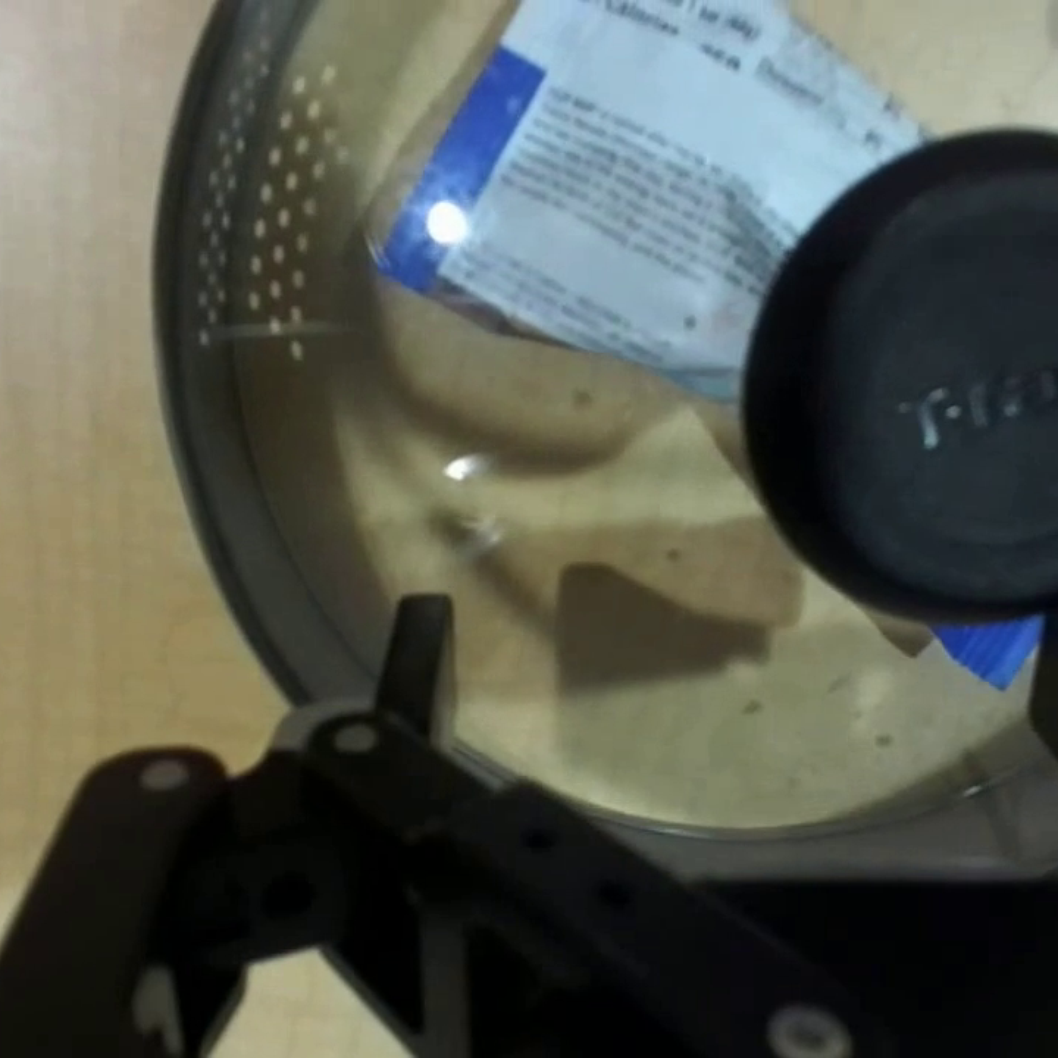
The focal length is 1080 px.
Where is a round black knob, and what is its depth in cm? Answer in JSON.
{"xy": [989, 372], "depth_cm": 11.3}
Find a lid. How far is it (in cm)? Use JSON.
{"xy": [479, 445], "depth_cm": 19.4}
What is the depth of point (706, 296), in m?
0.169
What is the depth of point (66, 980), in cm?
8.1
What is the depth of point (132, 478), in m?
0.192
